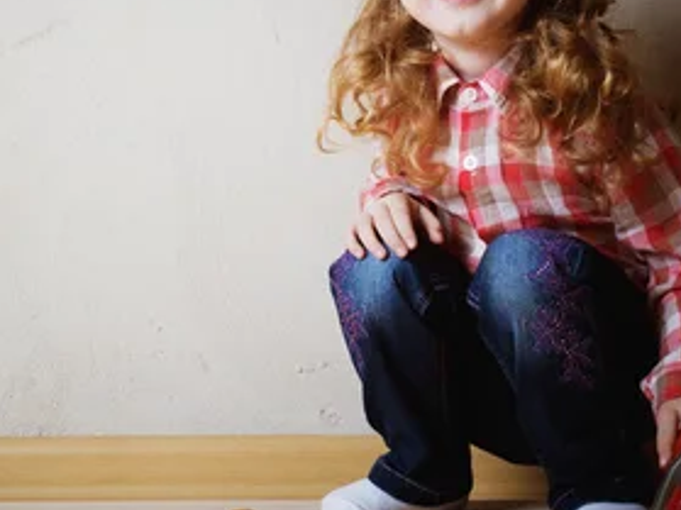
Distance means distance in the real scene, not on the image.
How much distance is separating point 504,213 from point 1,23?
66 cm

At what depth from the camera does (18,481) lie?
1.54 metres

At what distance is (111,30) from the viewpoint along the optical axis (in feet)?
5.09

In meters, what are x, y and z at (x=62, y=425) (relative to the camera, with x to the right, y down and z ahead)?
(-0.34, 0.21, 1.58)

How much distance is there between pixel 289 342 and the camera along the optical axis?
1584mm

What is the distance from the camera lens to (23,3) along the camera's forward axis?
60.7 inches

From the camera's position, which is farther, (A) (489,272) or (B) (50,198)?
(B) (50,198)

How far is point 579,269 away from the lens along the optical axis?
1307 mm

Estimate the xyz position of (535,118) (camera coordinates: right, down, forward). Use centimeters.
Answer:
(20, -14, 134)

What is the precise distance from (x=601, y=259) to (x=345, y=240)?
359mm

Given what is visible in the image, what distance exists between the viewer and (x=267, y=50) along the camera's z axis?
1.56 meters

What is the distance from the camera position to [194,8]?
155cm

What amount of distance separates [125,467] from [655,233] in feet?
2.23

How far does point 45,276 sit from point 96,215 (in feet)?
0.32

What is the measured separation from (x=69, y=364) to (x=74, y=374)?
1 cm

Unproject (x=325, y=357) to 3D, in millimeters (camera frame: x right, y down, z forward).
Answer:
(-19, 126, 1589)

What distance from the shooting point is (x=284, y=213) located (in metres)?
1.58

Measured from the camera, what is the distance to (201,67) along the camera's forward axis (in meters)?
1.56

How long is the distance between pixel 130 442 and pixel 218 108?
0.42 meters
